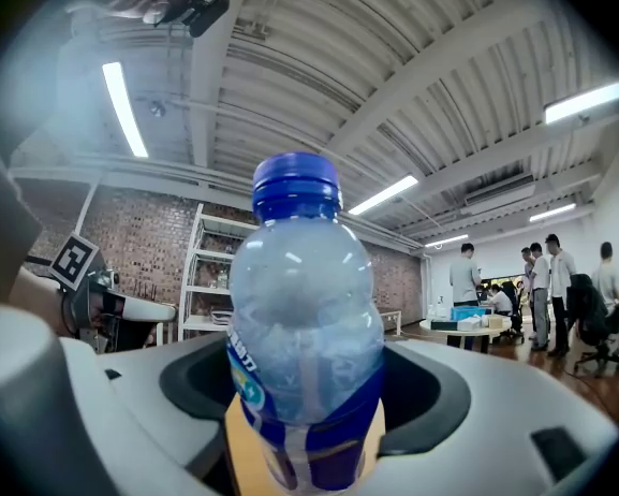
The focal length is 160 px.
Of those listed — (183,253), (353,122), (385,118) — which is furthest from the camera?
(183,253)

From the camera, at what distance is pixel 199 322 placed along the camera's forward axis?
1.540 m

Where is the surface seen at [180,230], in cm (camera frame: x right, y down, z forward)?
(-192.6, -28.1, 205.9)

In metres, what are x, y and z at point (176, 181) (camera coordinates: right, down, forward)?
(-2.155, -1.094, 2.113)

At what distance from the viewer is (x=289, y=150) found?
2.105 metres

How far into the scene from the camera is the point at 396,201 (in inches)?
89.90

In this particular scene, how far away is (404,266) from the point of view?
469.6cm

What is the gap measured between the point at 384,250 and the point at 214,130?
177.72 inches

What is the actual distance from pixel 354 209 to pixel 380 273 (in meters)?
2.269

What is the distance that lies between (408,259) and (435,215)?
1.881 meters

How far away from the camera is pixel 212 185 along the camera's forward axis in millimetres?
2423

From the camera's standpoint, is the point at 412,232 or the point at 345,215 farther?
the point at 412,232

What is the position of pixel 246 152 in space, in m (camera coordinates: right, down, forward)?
(-0.926, -1.405, 2.127)

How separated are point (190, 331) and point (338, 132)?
10.423 ft

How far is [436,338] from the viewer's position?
272.8 cm

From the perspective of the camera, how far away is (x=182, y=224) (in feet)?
6.850

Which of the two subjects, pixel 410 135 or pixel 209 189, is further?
pixel 209 189

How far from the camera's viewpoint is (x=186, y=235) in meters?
2.084

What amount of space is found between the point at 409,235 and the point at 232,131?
15.405 feet

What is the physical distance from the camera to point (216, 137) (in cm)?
180.5

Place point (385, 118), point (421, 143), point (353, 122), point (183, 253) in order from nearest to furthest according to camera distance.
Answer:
point (385, 118)
point (353, 122)
point (421, 143)
point (183, 253)

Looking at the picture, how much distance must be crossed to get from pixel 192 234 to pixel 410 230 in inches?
189.26

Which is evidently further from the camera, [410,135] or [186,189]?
[186,189]
